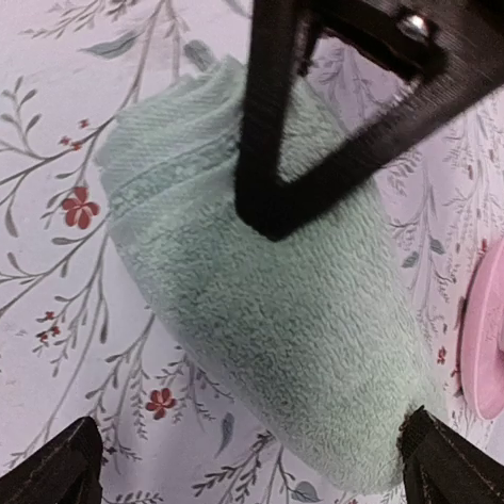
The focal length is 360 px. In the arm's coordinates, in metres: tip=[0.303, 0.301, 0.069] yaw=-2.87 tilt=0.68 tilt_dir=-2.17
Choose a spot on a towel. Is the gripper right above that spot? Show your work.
Towel: at (302, 322)
Going straight down, the gripper lands at: (172, 374)
Gap right in the image ≈ 0.010 m
Gap up in the image ≈ 0.035 m
Image right, in the arm's axes = (cos(yaw), sin(yaw)) = (cos(-2.87), sin(-2.87)) = (-0.963, -0.268)
Image up, in the arm's axes = (-sin(yaw), cos(yaw)) = (0.268, -0.963)
Move = gap right × image right + gap up × image up = 0.010 × (-0.963, -0.268) + 0.035 × (0.268, -0.963) = (0.000, -0.036) m
Target = tip + move = (0.303, 0.301) + (0.000, -0.036) = (0.303, 0.265) m
Distance to move = √(0.000² + (-0.036)²) = 0.036 m
Lined up (within 0.02 m)? 0.036 ≥ 0.02, so no
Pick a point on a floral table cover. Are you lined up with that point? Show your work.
Floral table cover: at (34, 335)
Going straight down, the gripper lands at: (172, 374)
Gap right in the image ≈ -0.056 m
Gap up in the image ≈ 0.023 m
Image right, in the arm's axes = (cos(yaw), sin(yaw)) = (cos(-2.87), sin(-2.87)) = (-0.963, -0.268)
Image up, in the arm's axes = (-sin(yaw), cos(yaw)) = (0.268, -0.963)
Move = gap right × image right + gap up × image up = -0.056 × (-0.963, -0.268) + 0.023 × (0.268, -0.963) = (0.060, -0.007) m
Target = tip + move = (0.303, 0.301) + (0.060, -0.007) = (0.363, 0.294) m
Distance to move = √(0.060² + (-0.007)²) = 0.060 m
Lined up (within 0.02 m)? 0.060 ≥ 0.02, so no
